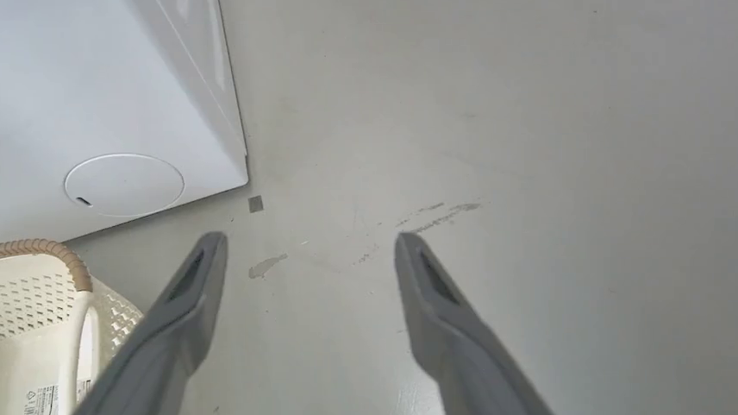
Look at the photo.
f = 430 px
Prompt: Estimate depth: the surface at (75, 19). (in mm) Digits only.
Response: 240

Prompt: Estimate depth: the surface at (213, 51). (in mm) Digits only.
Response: 485

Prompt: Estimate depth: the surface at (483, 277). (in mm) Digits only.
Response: 421

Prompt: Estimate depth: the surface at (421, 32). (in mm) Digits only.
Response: 575

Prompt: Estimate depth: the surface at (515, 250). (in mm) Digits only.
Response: 432

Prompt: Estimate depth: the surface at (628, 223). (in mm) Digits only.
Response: 434

